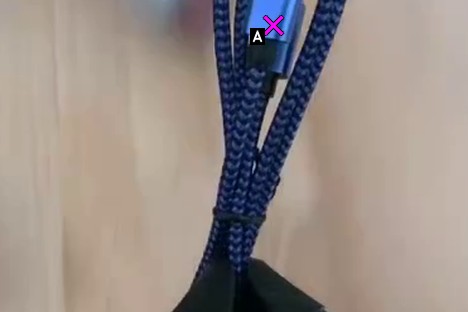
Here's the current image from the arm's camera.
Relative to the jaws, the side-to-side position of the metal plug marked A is 0.2 inches right.
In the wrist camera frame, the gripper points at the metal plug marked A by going up.
